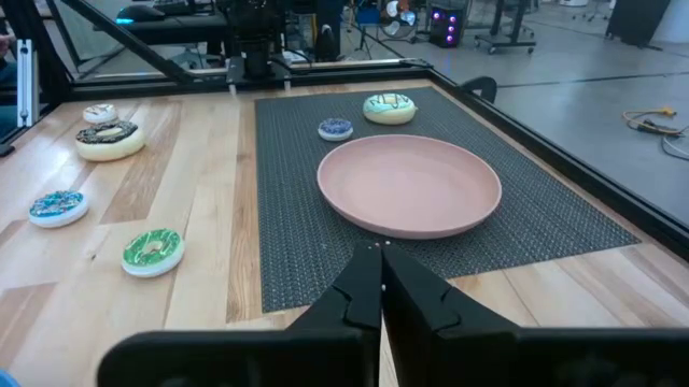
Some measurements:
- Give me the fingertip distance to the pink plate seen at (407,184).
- 30.3 cm, roughly.
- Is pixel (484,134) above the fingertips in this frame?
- Yes.
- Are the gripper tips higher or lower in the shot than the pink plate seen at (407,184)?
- The gripper tips are lower in the shot.
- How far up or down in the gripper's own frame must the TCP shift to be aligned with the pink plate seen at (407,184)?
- The gripper should go 7.4 cm down.
